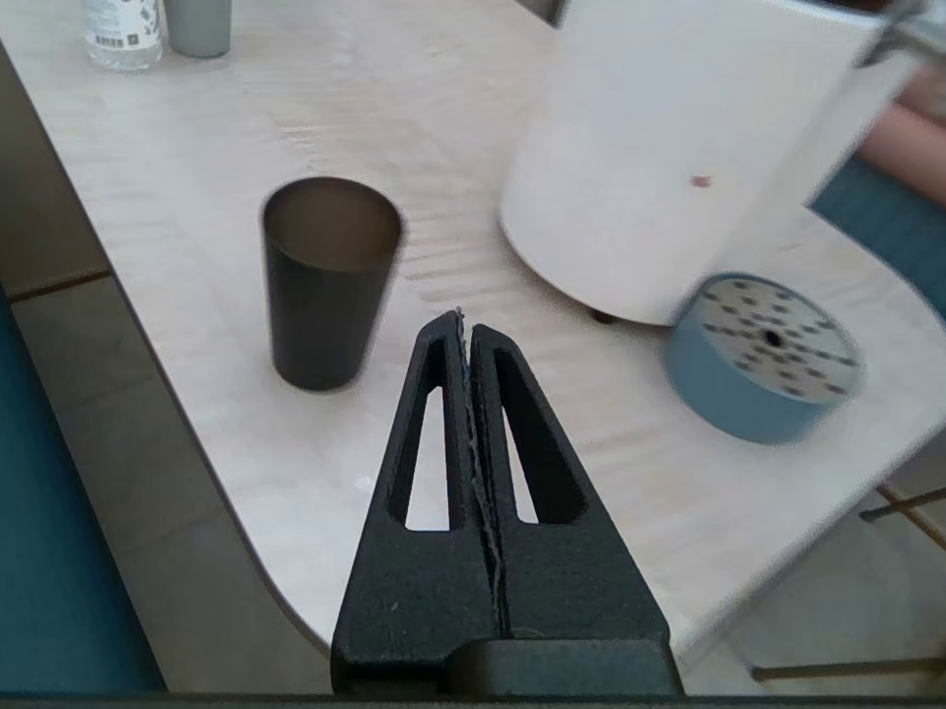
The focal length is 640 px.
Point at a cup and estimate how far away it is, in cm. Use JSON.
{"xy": [329, 282], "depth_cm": 33.2}
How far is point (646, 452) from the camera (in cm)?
43.2
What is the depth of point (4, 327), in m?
0.849
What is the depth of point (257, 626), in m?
1.133
